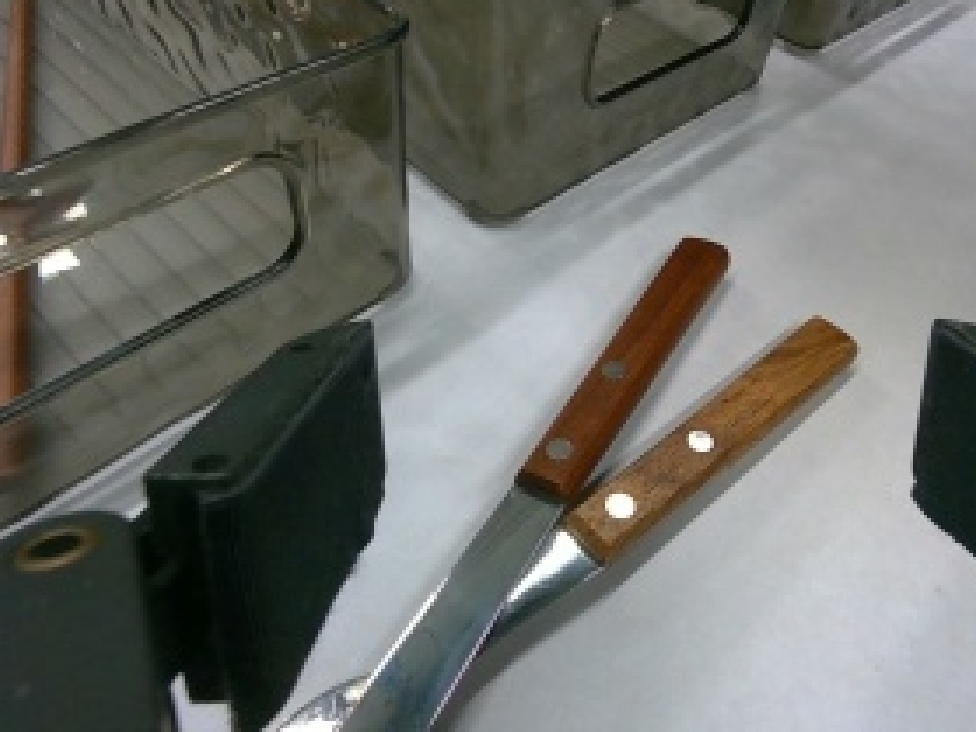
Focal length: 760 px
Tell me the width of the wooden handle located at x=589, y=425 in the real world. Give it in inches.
Probably around 0.5 inches.

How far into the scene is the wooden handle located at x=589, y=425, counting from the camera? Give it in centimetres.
Depth: 17.3 centimetres.

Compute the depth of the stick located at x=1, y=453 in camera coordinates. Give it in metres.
Estimated at 0.140 metres.

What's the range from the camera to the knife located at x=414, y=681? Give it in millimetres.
Roughly 137 millimetres.

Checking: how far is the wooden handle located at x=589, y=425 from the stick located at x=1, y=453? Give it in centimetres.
Somewhere around 11.4 centimetres.

